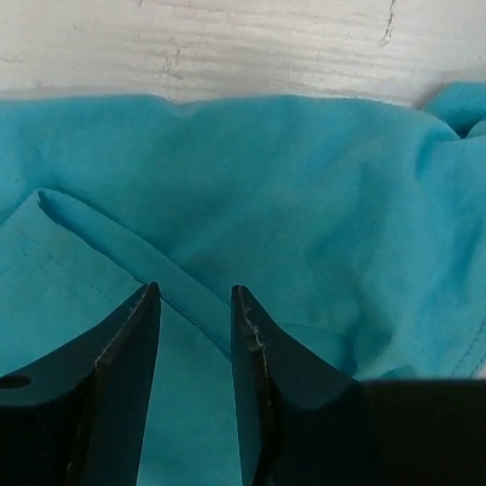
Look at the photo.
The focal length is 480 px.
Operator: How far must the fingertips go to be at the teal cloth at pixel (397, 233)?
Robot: Close to 2.5 in.
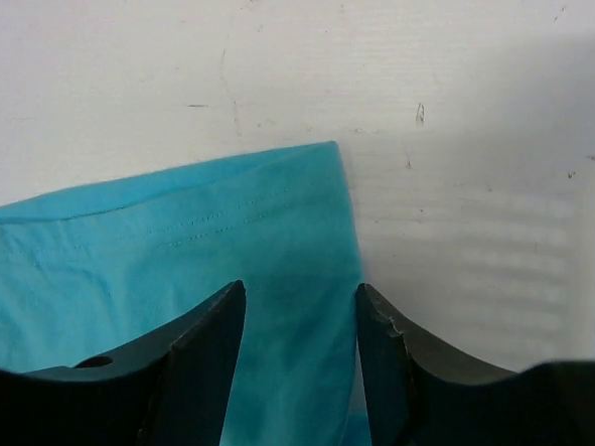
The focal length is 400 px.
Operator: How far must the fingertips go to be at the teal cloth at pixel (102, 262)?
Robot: Close to 3.4 in.
